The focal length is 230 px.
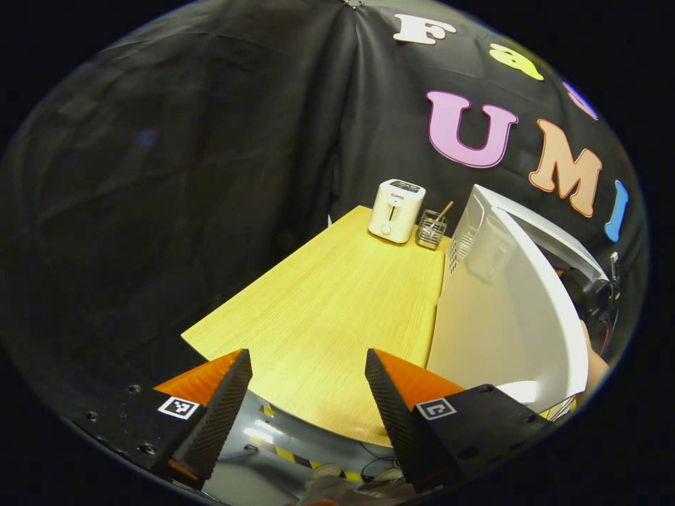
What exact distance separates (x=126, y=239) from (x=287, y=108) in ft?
1.561

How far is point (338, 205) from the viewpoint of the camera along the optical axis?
0.908 metres

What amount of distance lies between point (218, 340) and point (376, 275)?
13.21 inches

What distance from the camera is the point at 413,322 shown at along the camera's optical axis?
0.363 meters

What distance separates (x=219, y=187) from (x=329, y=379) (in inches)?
16.45

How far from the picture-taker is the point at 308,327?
1.024 feet

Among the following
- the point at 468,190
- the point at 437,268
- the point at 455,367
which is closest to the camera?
the point at 455,367

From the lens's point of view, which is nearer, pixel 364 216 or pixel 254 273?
pixel 254 273

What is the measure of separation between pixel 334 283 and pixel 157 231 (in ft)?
1.116

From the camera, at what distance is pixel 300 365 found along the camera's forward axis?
252 mm

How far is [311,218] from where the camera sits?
883 mm

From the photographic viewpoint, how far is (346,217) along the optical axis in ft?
2.369

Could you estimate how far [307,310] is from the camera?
13.38 inches

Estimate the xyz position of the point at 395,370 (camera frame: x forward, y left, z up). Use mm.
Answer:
(108, -35, -74)

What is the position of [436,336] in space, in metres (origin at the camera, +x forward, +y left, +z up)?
(0.312, -0.163, -0.148)

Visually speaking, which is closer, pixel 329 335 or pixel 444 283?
pixel 329 335

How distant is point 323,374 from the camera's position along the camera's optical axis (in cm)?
24.7

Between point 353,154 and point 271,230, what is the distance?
46.9 centimetres

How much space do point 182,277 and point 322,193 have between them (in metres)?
0.641

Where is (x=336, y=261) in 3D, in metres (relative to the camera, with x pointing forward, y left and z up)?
(0.484, 0.002, -0.020)

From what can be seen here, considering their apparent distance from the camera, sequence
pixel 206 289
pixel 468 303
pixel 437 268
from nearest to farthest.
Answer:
1. pixel 468 303
2. pixel 206 289
3. pixel 437 268

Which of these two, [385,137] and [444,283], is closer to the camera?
[444,283]

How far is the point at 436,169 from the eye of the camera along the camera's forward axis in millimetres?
698
